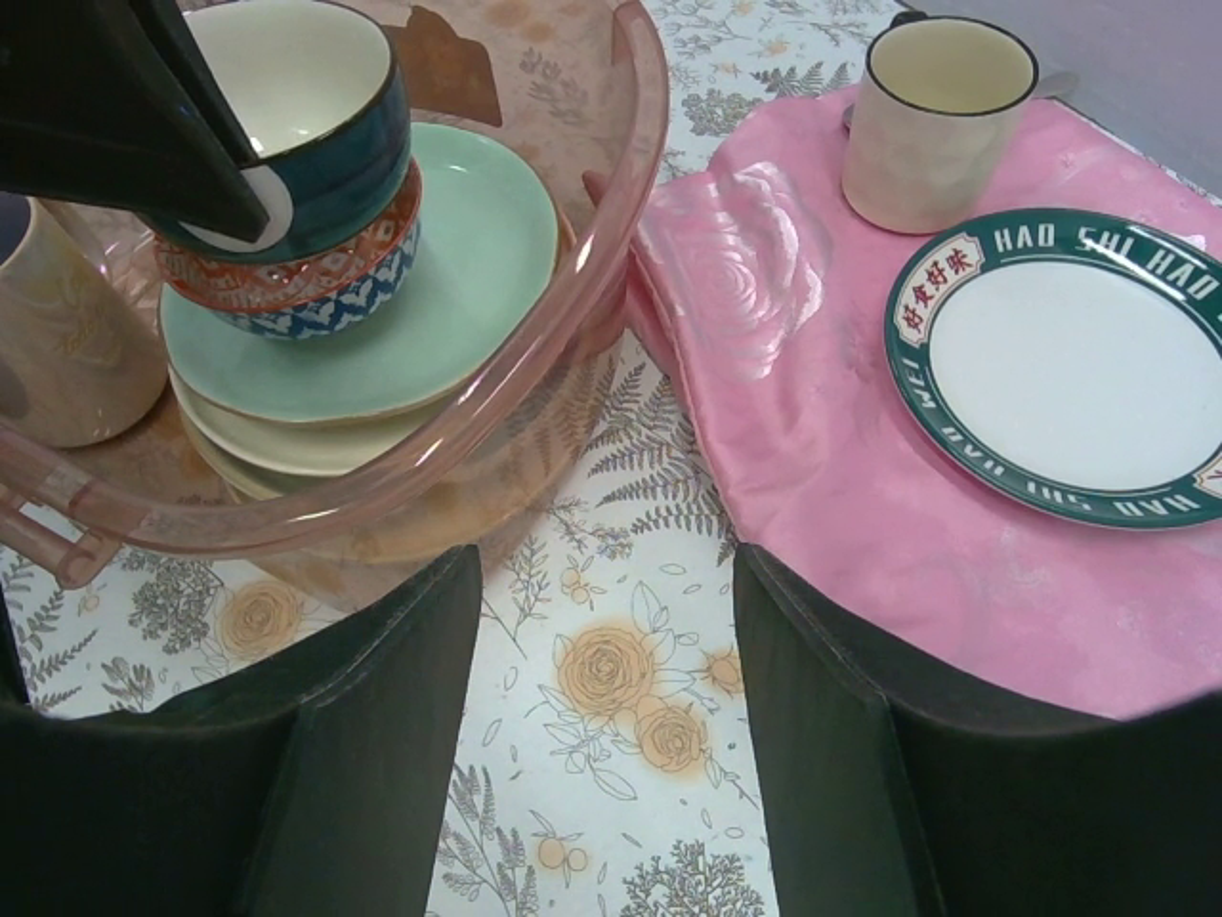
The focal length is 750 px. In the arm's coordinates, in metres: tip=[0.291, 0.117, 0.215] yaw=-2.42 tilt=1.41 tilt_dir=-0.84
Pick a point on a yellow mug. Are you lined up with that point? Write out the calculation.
Yellow mug: pixel (67, 335)
Going straight down, the gripper lands at: (635, 753)
Error right in the image: about -0.269 m
Error up in the image: about 0.179 m
Image right, in the arm's axes = (cos(yaw), sin(yaw)) = (cos(-2.42), sin(-2.42)) = (-0.751, -0.661)
Image up, in the arm's axes = (-sin(yaw), cos(yaw)) = (0.661, -0.751)
Move = error right * image right + error up * image up = -0.269 * (-0.751, -0.661) + 0.179 * (0.661, -0.751) = (0.320, 0.043) m
Target = tip + move = (0.291, 0.117) + (0.320, 0.043) = (0.611, 0.160) m
Distance to move = sqrt(0.320^2 + 0.043^2) = 0.323 m
Lined up (within 0.02 m)? 0.323 >= 0.02, so no
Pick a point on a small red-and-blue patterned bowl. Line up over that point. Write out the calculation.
Small red-and-blue patterned bowl: pixel (289, 277)
Going straight down, the gripper lands at: (635, 753)
Error right in the image: about -0.123 m
Error up in the image: about 0.144 m
Image right, in the arm's axes = (cos(yaw), sin(yaw)) = (cos(-2.42), sin(-2.42)) = (-0.751, -0.661)
Image up, in the arm's axes = (-sin(yaw), cos(yaw)) = (0.661, -0.751)
Move = error right * image right + error up * image up = -0.123 * (-0.751, -0.661) + 0.144 * (0.661, -0.751) = (0.188, -0.027) m
Target = tip + move = (0.291, 0.117) + (0.188, -0.027) = (0.479, 0.090) m
Distance to move = sqrt(0.188^2 + (-0.027)^2) = 0.190 m
Lined up to begin with (within 0.02 m)? 0.190 >= 0.02, so no
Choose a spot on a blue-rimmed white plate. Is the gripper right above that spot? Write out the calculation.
Blue-rimmed white plate: pixel (1079, 365)
Going straight down, the gripper lands at: (635, 753)
Error right in the image: about 0.237 m
Error up in the image: about 0.186 m
Image right, in the arm's axes = (cos(yaw), sin(yaw)) = (cos(-2.42), sin(-2.42)) = (-0.751, -0.661)
Image up, in the arm's axes = (-sin(yaw), cos(yaw)) = (0.661, -0.751)
Move = error right * image right + error up * image up = 0.237 * (-0.751, -0.661) + 0.186 * (0.661, -0.751) = (-0.055, -0.296) m
Target = tip + move = (0.291, 0.117) + (-0.055, -0.296) = (0.236, -0.179) m
Distance to move = sqrt((-0.055)^2 + (-0.296)^2) = 0.301 m
Lined up (within 0.02 m)? 0.301 >= 0.02, so no
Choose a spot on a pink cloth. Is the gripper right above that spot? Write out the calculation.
Pink cloth: pixel (860, 518)
Going straight down, the gripper lands at: (635, 753)
Error right in the image: about 0.108 m
Error up in the image: about 0.100 m
Image right, in the arm's axes = (cos(yaw), sin(yaw)) = (cos(-2.42), sin(-2.42)) = (-0.751, -0.661)
Image up, in the arm's axes = (-sin(yaw), cos(yaw)) = (0.661, -0.751)
Move = error right * image right + error up * image up = 0.108 * (-0.751, -0.661) + 0.100 * (0.661, -0.751) = (-0.015, -0.146) m
Target = tip + move = (0.291, 0.117) + (-0.015, -0.146) = (0.276, -0.029) m
Distance to move = sqrt((-0.015)^2 + (-0.146)^2) = 0.147 m
Lined up (within 0.02 m)? 0.147 >= 0.02, so no
